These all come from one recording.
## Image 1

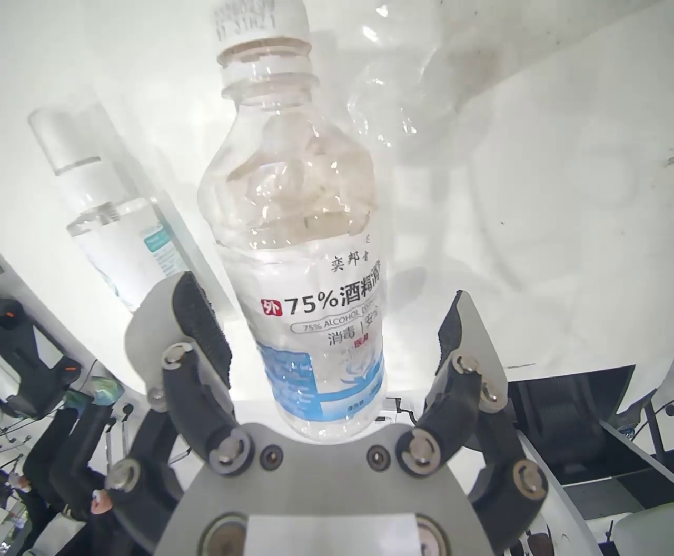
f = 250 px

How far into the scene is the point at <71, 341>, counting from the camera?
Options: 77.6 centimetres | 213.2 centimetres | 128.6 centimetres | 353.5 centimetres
128.6 centimetres
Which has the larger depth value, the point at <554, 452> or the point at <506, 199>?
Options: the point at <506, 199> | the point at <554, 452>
the point at <554, 452>
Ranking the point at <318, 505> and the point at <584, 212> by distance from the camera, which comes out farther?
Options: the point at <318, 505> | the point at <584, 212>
the point at <584, 212>
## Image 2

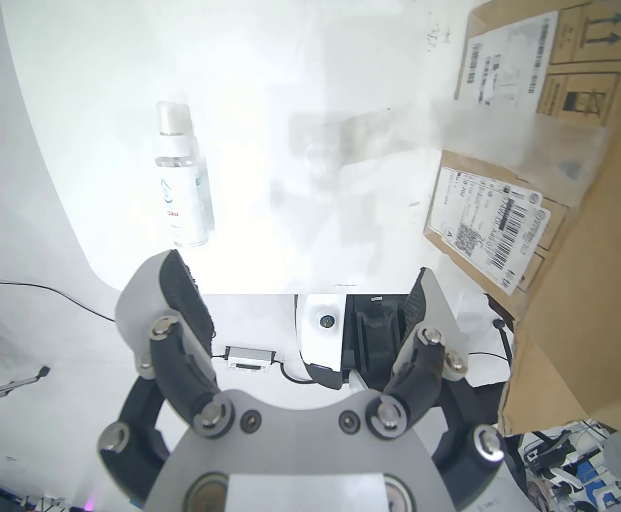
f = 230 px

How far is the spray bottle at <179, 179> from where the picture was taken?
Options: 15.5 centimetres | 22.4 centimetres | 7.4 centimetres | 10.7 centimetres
22.4 centimetres
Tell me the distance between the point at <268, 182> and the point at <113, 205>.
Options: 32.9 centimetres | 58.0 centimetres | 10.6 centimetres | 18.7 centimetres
18.7 centimetres
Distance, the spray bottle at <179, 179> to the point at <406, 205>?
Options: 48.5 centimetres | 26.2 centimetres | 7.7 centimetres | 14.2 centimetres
26.2 centimetres
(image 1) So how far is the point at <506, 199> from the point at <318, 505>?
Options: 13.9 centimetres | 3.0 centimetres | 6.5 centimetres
13.9 centimetres
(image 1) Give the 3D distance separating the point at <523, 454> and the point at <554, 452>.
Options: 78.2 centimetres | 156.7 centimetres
78.2 centimetres
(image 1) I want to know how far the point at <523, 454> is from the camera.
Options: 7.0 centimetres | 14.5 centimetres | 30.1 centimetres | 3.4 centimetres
7.0 centimetres
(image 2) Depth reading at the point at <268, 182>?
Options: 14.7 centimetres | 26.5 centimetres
26.5 centimetres
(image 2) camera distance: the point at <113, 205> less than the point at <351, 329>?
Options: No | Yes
Yes
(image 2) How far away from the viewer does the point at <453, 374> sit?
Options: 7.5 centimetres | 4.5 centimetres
7.5 centimetres
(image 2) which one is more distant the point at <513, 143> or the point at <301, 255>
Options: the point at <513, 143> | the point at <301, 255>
the point at <301, 255>
